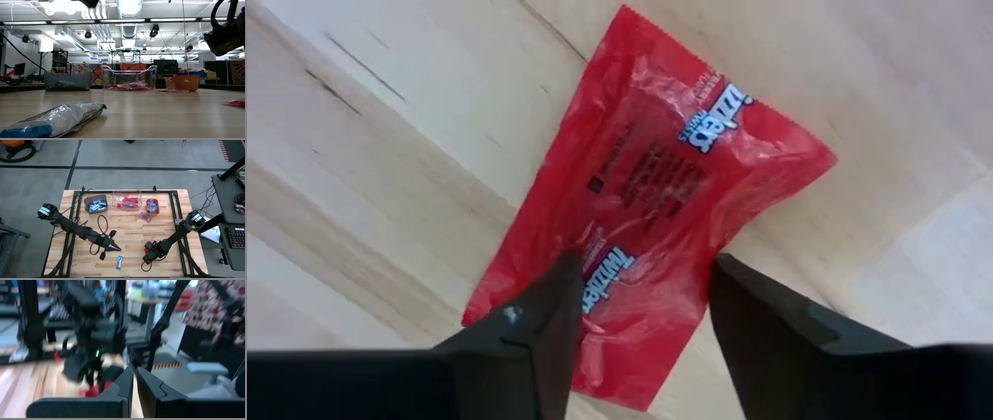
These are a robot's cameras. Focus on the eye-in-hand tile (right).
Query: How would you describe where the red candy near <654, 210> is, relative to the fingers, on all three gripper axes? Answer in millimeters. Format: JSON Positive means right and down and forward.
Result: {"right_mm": -2, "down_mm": -24, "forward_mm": -14}
